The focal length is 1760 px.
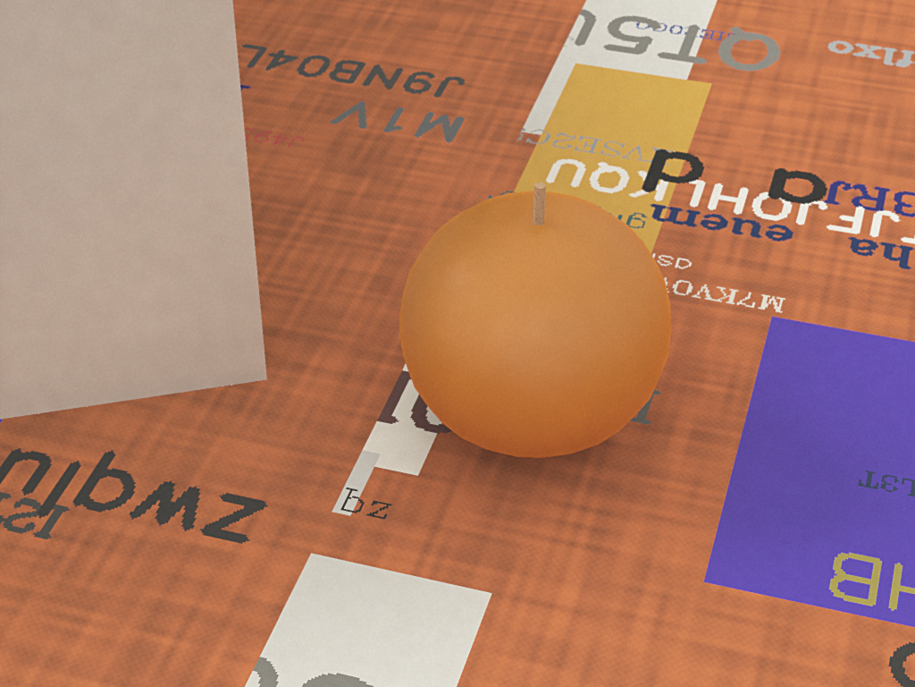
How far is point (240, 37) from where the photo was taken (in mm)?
586

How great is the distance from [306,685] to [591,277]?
0.109 metres

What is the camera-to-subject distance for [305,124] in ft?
1.785

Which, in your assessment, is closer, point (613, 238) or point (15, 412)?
point (613, 238)

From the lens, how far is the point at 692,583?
39.6 cm

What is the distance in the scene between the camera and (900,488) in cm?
42.0

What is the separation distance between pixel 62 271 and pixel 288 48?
0.186m

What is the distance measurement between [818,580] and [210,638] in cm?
13.7

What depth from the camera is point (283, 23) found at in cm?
59.3

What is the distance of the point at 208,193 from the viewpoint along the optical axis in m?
0.412

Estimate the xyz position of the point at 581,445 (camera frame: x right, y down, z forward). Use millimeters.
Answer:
(29, 24, 409)

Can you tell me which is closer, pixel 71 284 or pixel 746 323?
pixel 71 284

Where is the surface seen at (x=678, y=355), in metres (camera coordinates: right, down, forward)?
(0.058, 0.003, 0.458)

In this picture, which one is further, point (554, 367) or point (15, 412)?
point (15, 412)

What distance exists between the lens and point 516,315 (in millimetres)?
389

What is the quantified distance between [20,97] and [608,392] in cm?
14.5

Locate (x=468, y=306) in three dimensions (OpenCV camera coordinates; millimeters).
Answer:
(2, -8, 393)

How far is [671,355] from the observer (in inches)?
18.04

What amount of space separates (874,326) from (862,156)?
8.2 centimetres

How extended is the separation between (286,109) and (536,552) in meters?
0.204

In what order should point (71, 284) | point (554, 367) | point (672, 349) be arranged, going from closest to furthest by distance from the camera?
point (554, 367)
point (71, 284)
point (672, 349)

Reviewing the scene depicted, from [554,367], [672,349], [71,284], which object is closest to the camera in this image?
[554,367]

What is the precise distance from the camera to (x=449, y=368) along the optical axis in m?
0.398
